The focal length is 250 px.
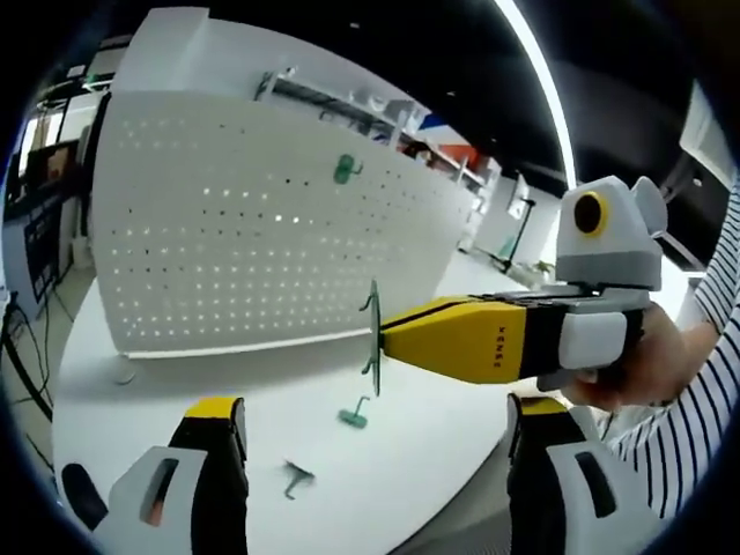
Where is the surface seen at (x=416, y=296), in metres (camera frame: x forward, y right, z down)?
(0.611, 0.110, 0.034)

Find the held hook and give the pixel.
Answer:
[372, 341]

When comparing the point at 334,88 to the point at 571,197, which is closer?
the point at 571,197

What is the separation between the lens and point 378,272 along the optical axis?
0.478 meters

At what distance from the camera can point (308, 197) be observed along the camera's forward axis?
0.315m

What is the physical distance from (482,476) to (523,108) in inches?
142.85

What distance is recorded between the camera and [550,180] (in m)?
3.747

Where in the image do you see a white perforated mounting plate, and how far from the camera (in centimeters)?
(266, 220), 29.6 centimeters

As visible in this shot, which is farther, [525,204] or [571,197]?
[525,204]

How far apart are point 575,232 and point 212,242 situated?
0.362 m

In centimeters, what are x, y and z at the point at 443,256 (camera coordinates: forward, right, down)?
(59.4, 17.5, -6.7)

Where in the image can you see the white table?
(149,393)

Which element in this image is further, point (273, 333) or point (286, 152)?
point (273, 333)

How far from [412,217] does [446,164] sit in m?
3.555

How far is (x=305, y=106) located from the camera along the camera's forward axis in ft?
7.041

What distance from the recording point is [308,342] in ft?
1.486

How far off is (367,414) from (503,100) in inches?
139.38

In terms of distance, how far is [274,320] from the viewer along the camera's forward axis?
15.12 inches

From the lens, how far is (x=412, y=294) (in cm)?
59.0

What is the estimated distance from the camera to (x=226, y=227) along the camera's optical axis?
0.869 feet
